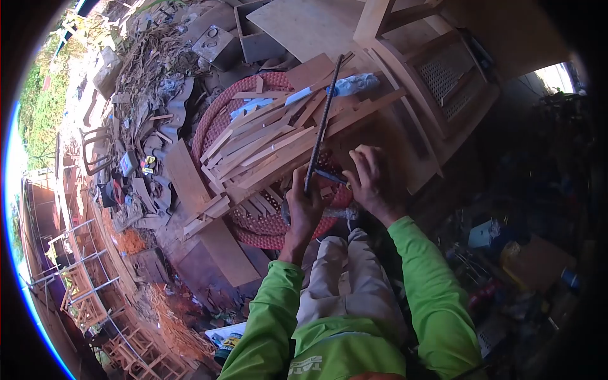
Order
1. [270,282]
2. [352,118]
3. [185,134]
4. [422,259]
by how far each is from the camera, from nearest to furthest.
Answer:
[422,259], [270,282], [352,118], [185,134]

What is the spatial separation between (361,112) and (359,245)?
780mm

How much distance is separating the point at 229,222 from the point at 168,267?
64.70 inches

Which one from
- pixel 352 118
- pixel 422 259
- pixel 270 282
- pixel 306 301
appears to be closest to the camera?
pixel 422 259

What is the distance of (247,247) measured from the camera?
47.10 inches

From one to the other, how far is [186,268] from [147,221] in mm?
704

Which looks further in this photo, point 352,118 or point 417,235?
point 352,118

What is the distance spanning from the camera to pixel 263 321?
300mm

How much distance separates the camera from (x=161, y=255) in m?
1.526

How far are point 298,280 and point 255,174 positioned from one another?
0.275 meters

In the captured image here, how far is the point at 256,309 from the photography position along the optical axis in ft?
1.094

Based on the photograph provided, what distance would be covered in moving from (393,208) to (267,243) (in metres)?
0.431

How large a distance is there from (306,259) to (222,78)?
142.2 cm

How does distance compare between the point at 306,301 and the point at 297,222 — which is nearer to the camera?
the point at 297,222

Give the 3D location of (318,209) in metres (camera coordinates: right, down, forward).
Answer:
(0.029, 0.041, 0.405)

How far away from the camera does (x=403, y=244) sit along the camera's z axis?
353 mm

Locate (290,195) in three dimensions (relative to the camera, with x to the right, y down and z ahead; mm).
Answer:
(-28, 14, 398)

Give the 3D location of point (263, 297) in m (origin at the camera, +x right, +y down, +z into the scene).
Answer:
(-0.085, 0.226, 0.357)

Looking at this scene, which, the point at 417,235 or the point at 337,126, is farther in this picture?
the point at 337,126

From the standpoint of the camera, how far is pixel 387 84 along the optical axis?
52.4cm

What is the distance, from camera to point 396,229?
365 millimetres

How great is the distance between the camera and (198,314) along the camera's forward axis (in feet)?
4.902

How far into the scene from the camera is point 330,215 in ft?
1.877
